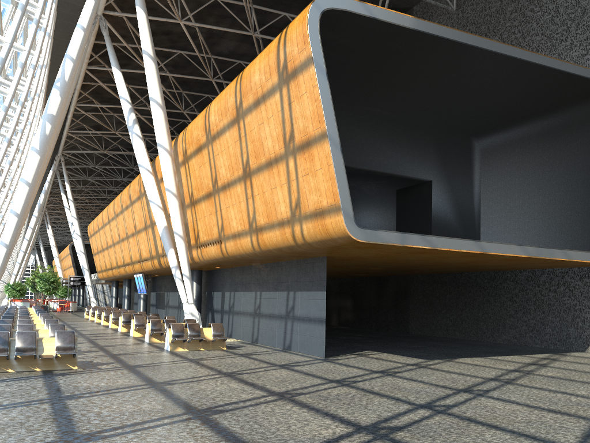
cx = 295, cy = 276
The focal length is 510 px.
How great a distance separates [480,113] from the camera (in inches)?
734

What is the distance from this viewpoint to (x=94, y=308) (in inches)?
1373

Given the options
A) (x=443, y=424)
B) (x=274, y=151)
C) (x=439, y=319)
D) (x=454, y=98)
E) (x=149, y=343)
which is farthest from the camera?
(x=439, y=319)

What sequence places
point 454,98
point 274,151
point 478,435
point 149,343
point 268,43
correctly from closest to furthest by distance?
1. point 478,435
2. point 274,151
3. point 454,98
4. point 149,343
5. point 268,43

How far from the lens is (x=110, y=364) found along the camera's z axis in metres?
12.8

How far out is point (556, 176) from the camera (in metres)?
18.6

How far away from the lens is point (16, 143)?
16342 millimetres

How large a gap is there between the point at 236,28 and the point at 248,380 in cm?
2597

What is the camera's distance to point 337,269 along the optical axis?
2176 cm

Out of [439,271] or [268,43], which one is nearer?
[439,271]

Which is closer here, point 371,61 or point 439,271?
point 371,61

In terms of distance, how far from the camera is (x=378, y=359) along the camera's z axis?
1504cm

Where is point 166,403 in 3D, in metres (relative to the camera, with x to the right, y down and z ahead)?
(-2.09, 2.06, 8.25)

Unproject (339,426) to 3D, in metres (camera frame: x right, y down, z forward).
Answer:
(0.61, 2.06, 6.99)

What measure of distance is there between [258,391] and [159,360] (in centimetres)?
524

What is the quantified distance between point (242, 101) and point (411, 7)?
62.7 feet

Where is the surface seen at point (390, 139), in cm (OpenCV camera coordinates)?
(365, -523, 1935)

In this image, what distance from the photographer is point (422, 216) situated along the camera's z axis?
20.7 meters

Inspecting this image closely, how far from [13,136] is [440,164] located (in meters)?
16.4

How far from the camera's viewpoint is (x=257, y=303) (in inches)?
768

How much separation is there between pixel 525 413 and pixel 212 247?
12.9 metres

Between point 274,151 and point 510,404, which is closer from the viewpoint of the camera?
point 510,404

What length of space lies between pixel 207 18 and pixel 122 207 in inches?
473
